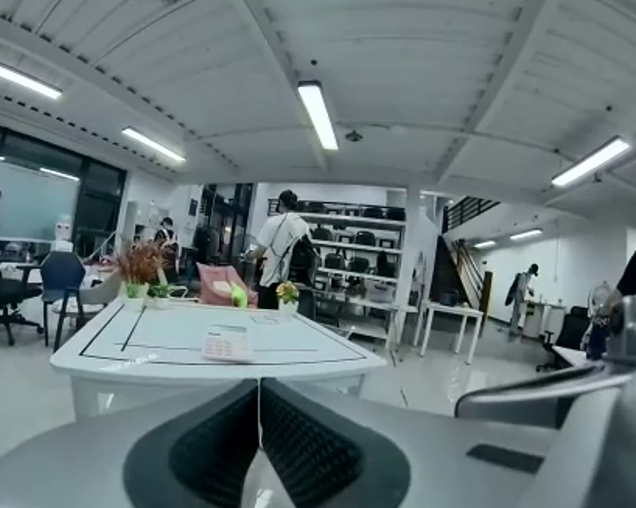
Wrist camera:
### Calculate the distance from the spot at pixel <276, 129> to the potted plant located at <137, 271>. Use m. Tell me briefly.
Straight-line distance, the spot at pixel <276, 129> to the potted plant located at <137, 271>: 3.02 m.

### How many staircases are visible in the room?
One staircase is visible.

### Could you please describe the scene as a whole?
The setting is a bright, open room with a white ceiling, long light fixtures and a staircase on the right. A white table with dark lines on its surface stands before the gripper, holding plants and a flat, pale object with a pinkish section. Behind it are people, chairs and shelves filled with dark items.

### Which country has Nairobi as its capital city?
Kenya

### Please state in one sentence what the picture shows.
The picture shows a wide-angle view of an indoor workspace, with a gripper in the foreground, a white table ahead of it and several people in the background.

